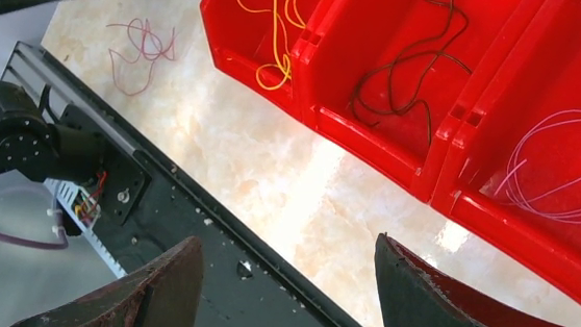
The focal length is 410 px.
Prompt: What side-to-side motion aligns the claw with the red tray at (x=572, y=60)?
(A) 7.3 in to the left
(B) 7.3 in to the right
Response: B

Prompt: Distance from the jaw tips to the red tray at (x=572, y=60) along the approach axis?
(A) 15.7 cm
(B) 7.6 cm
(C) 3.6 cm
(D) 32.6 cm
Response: A

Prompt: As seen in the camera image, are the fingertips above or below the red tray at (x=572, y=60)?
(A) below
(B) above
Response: A

